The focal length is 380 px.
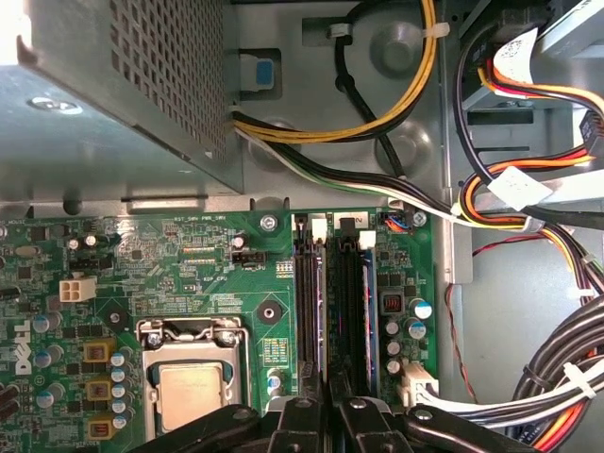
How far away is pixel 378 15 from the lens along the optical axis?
0.19 metres

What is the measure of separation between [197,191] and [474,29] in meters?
0.15

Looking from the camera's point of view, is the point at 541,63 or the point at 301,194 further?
the point at 301,194

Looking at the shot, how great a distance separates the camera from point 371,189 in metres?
0.18

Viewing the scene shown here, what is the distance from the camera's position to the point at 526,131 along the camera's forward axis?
0.19 metres

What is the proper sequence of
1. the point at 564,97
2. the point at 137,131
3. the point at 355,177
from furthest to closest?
1. the point at 355,177
2. the point at 564,97
3. the point at 137,131

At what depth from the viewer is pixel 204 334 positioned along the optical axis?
178mm

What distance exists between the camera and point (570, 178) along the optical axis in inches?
4.04

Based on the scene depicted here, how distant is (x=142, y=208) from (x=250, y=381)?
0.327 feet

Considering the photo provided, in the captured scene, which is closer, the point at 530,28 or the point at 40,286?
the point at 530,28

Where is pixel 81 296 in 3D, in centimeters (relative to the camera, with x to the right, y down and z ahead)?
(-10.0, 3.0, 16.9)

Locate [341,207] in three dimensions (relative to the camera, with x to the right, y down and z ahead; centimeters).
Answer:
(2.0, -1.2, 18.6)

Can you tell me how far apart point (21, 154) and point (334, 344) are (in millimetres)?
132

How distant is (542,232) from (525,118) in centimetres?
6.6

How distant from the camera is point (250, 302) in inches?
7.11

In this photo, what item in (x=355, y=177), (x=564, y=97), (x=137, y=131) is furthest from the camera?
(x=355, y=177)

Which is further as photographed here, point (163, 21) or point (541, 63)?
point (541, 63)

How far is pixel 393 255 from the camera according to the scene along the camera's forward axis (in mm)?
181

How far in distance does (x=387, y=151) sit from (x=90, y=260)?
15.5 centimetres

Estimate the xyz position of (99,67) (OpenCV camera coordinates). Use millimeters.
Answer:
(-30, -24, 54)

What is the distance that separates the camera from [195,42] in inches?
4.35

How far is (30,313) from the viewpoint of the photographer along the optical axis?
0.593 feet

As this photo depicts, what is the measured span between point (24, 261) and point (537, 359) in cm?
23.0
